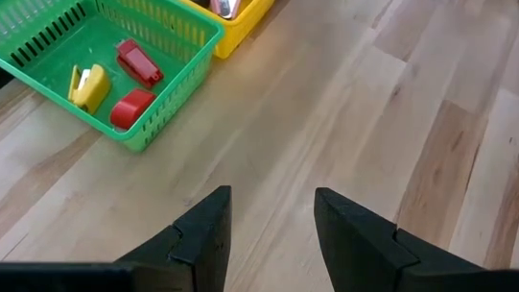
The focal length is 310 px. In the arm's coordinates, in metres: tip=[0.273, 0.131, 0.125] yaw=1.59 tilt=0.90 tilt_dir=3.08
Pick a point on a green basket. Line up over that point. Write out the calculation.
Green basket: at (51, 24)
Where the gripper would land: (245, 270)
Error right in the picture ≈ -0.167 m
Error up in the picture ≈ 0.184 m
Picture right, in the arm's axes = (cos(yaw), sin(yaw)) = (cos(1.59), sin(1.59)) = (-0.019, 1.000)
Picture up, in the arm's axes = (-sin(yaw), cos(yaw)) = (-1.000, -0.019)
Move = error right × picture right + error up × picture up = -0.167 × (-0.019, 1.000) + 0.184 × (-1.000, -0.019) = (-0.181, -0.170) m
Target = tip + move = (0.273, 0.131) + (-0.181, -0.170) = (0.092, -0.039) m
Distance to move = √((-0.181)² + (-0.170)²) = 0.248 m
Already lined up (within 0.02 m)? 0.248 ≥ 0.02, so no
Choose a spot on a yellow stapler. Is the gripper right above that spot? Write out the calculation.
Yellow stapler: at (89, 84)
Where the gripper would land: (245, 270)
Error right in the picture ≈ -0.124 m
Error up in the picture ≈ 0.126 m
Picture right, in the arm's axes = (cos(yaw), sin(yaw)) = (cos(1.59), sin(1.59)) = (-0.019, 1.000)
Picture up, in the arm's axes = (-sin(yaw), cos(yaw)) = (-1.000, -0.019)
Move = error right × picture right + error up × picture up = -0.124 × (-0.019, 1.000) + 0.126 × (-1.000, -0.019) = (-0.124, -0.126) m
Target = tip + move = (0.273, 0.131) + (-0.124, -0.126) = (0.149, 0.005) m
Distance to move = √((-0.124)² + (-0.126)²) = 0.177 m
Lined up (within 0.02 m)? 0.177 ≥ 0.02, so no
